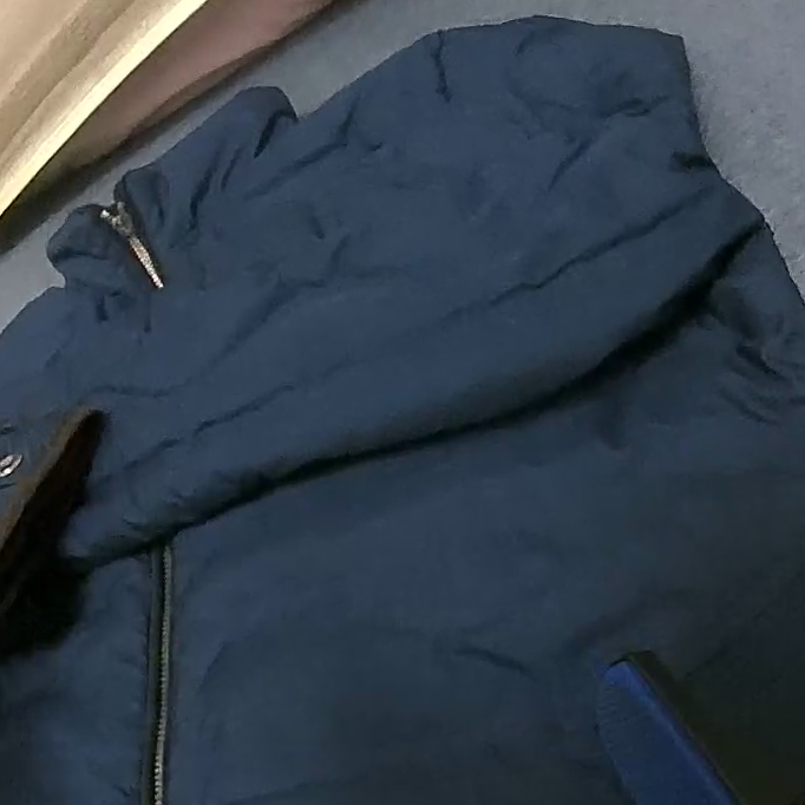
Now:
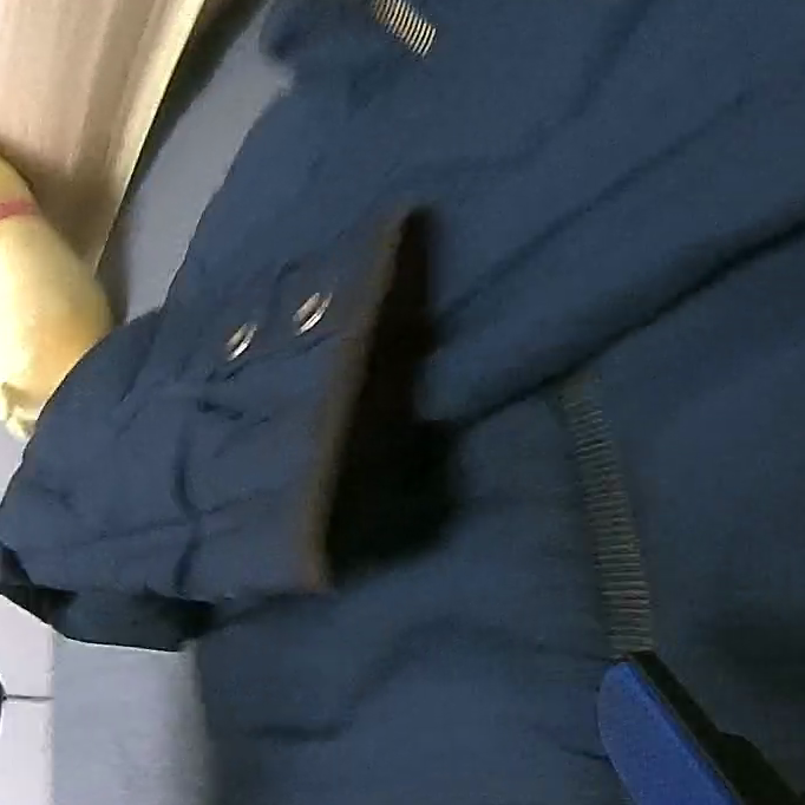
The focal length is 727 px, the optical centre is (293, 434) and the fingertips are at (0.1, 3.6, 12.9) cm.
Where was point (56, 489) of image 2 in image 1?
out of view
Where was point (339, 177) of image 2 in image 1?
[68, 368]
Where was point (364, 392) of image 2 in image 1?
[16, 528]
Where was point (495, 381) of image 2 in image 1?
[109, 540]
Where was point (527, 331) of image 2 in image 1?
[133, 510]
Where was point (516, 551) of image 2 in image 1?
[102, 654]
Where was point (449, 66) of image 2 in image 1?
[161, 311]
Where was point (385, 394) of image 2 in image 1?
[46, 532]
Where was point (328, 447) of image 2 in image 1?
out of view
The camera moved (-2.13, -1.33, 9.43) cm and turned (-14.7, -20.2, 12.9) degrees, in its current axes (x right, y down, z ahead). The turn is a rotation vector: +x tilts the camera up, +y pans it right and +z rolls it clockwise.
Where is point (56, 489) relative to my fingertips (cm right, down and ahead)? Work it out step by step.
In image 1: out of view, so can't triangulate
Depth ≈ 30.5 cm
Right of the camera ≈ -10.4 cm
Down from the camera ≈ 2.4 cm
From the fingertips = (right, down, depth) - fingertips = (-10.4, 2.4, 30.5) - (0.1, 3.6, 12.9) = (-10.5, -1.2, 17.6) cm
Would closing now pinch that exact spot? no
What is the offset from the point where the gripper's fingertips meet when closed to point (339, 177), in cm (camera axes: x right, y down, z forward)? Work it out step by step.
In image 1: (68, 368)
Lens distortion: too large to triangulate
Depth ≈ 27.4 cm
Right of the camera ≈ 1.8 cm
Down from the camera ≈ -10.1 cm
From the fingertips = (right, down, depth) - fingertips = (1.8, -10.1, 27.4) - (0.1, 3.6, 12.9) = (1.7, -13.7, 14.5) cm
Would closing now pinch that exact spot? no
